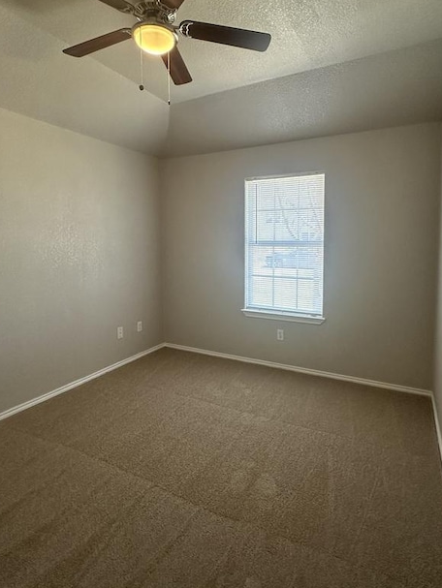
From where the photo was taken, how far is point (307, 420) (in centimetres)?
276

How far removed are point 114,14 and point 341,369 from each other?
3.50 m

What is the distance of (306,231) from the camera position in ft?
11.4

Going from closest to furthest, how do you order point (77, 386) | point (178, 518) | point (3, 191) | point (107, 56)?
point (178, 518) → point (107, 56) → point (3, 191) → point (77, 386)

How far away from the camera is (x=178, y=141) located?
3.71 meters

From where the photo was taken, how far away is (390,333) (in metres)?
3.18

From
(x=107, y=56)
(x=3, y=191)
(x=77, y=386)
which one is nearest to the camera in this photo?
(x=107, y=56)

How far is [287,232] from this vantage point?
3600 millimetres

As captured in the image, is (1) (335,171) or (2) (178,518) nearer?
(2) (178,518)

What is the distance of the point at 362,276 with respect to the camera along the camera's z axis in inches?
127

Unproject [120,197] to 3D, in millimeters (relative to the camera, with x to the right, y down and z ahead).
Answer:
(-1151, -1146, 3737)

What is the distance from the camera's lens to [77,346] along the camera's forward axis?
3.49m

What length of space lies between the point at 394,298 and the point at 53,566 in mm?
3065

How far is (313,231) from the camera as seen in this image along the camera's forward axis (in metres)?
3.44

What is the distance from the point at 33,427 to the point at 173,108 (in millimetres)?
3124

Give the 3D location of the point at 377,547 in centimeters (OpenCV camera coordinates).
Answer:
(75, 119, 165)

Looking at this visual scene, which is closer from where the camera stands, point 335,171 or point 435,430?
point 435,430

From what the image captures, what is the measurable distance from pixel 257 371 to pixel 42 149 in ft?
10.1

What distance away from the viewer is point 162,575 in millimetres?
1578

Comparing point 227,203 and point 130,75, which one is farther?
point 227,203

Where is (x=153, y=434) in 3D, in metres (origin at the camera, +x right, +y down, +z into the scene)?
(-0.50, 1.03, 2.62)

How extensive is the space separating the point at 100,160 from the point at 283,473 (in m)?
3.33

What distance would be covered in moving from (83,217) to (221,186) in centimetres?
158
